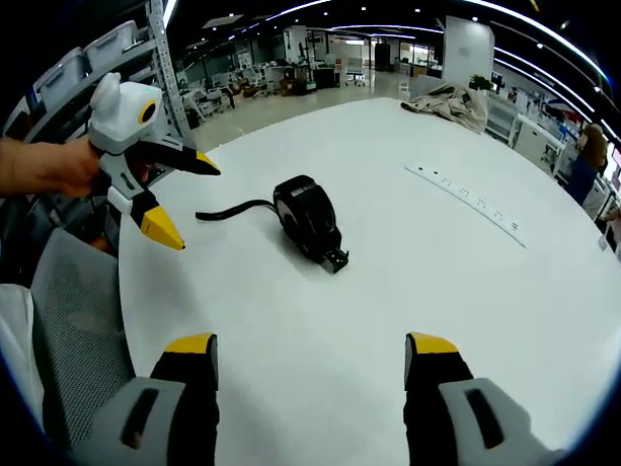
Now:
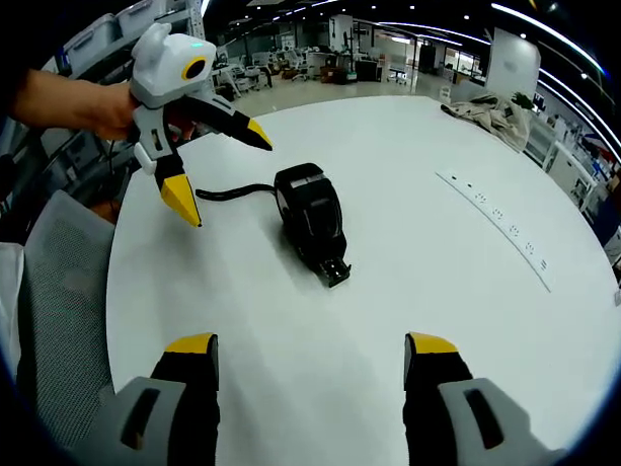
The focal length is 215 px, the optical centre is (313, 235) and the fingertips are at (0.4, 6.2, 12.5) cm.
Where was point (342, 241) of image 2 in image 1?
[338, 234]
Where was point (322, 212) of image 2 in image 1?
[320, 212]
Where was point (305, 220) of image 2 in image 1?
[308, 220]
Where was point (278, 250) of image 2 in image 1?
[282, 251]
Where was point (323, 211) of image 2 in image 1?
[321, 211]
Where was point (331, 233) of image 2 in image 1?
[329, 228]
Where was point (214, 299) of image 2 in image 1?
[227, 305]
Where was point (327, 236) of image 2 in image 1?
[326, 231]
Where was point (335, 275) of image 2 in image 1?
[337, 262]
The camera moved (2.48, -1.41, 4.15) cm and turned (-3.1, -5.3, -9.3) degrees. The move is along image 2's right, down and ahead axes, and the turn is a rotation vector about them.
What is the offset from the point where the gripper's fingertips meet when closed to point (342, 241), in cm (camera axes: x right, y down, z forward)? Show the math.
Same point in image 1: (338, 234)
Lens distortion: small
Without the rotation = (338, 234) rotated by (3.1, 5.3, 9.3) degrees = (359, 228)
Disparity in x = 359 − 342 = 17 px
Pixels from centre = 359 − 313 = 46 px
Depth = (focal length × move right − pixels from centre × move ahead) / disparity = (215 × 2.48 − 46 × 4.15) / 17 = (533.2 − 190.9) / 17 = 342.3 / 17 = 20.1 cm
Right of the camera = (x − centre x) × depth / focal length = (342 − 313) × 20.1 / 215 = 2.7 cm
Down from the camera = (y − centre y) × depth / focal length = (241 − 235) × 20.1 / 215 = 0.6 cm
From the fingertips = (right, down, depth) − fingertips = (2.7, 0.6, 20.1) − (0.4, 6.2, 12.5) = (2.3, -5.6, 7.6) cm
Would the fingertips close on that exact spot? no
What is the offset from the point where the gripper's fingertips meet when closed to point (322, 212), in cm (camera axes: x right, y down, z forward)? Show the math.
Same point in image 1: (320, 212)
Lens distortion: small
Without the rotation = (320, 212) rotated by (3.1, 5.3, 9.3) degrees = (345, 203)
Disparity in x = 345 − 322 = 23 px
Pixels from centre = 345 − 313 = 32 px
Depth = (focal length × move right − pixels from centre × move ahead) / disparity = (215 × 2.48 − 32 × 4.15) / 23 = (533.2 − 132.8) / 23 = 400.4 / 23 = 17.4 cm
Right of the camera = (x − centre x) × depth / focal length = (322 − 313) × 17.4 / 215 = 0.7 cm
Down from the camera = (y − centre y) × depth / focal length = (212 − 235) × 17.4 / 215 = -1.9 cm
From the fingertips = (right, down, depth) − fingertips = (0.7, -1.9, 17.4) − (0.4, 6.2, 12.5) = (0.3, -8.1, 4.9) cm
Would the fingertips close on that exact spot? no
